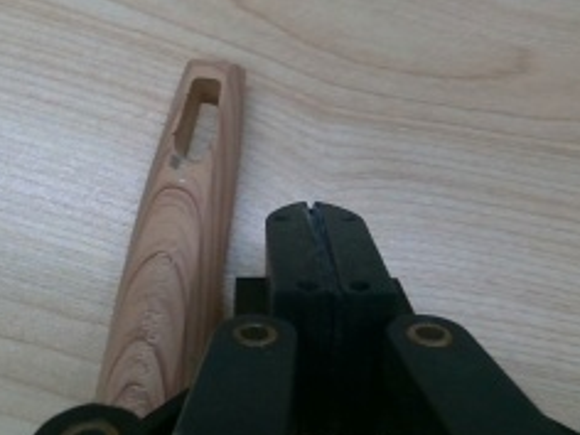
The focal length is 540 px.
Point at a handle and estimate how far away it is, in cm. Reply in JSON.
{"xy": [178, 256], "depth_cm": 11.8}
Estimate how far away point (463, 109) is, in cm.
14.5
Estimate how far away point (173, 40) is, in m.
0.145
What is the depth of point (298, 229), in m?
0.096
